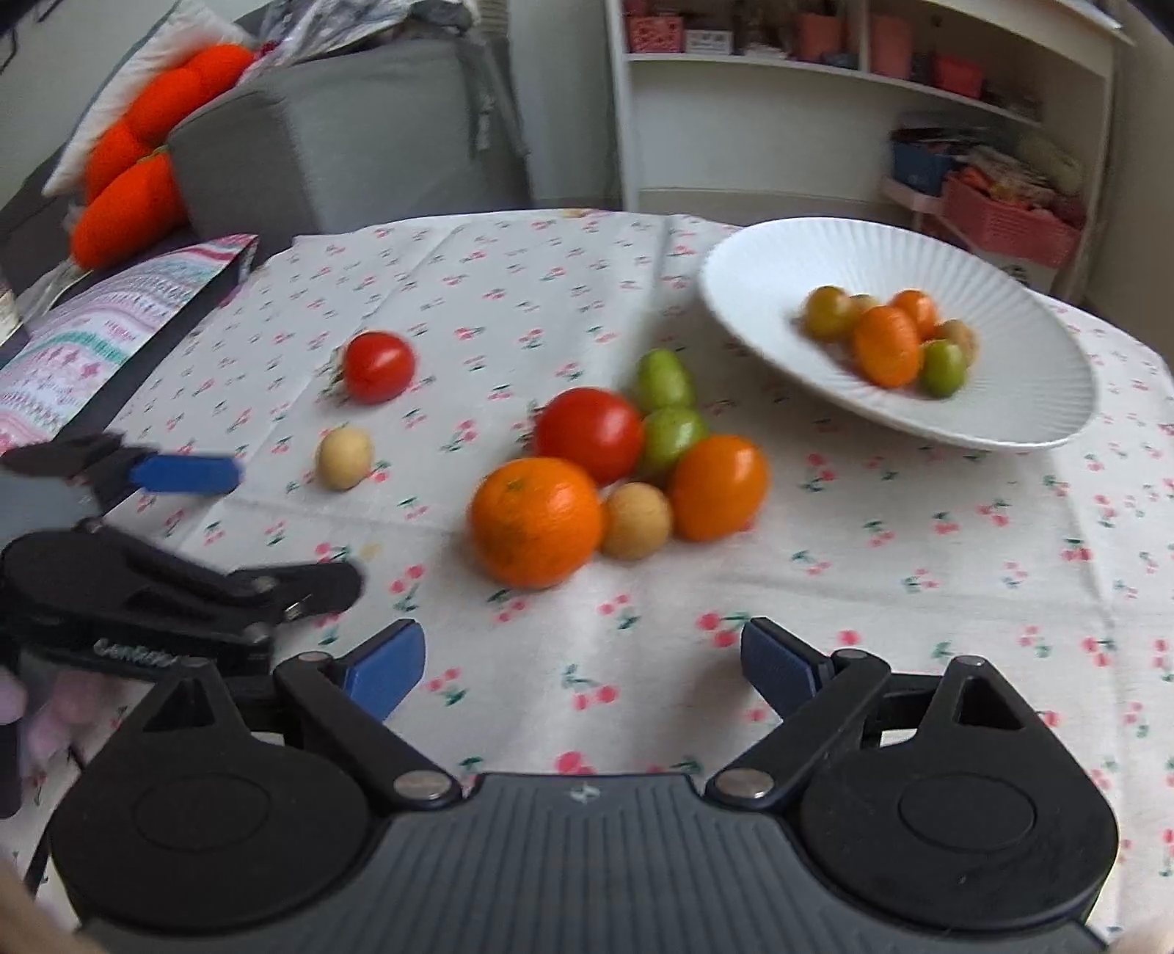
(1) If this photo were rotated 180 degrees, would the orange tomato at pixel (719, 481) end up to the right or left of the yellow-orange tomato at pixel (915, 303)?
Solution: right
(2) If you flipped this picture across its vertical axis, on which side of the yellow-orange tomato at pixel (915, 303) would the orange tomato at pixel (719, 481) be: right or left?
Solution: right
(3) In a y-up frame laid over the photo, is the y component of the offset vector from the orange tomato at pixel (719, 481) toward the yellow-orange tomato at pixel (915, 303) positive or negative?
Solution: positive
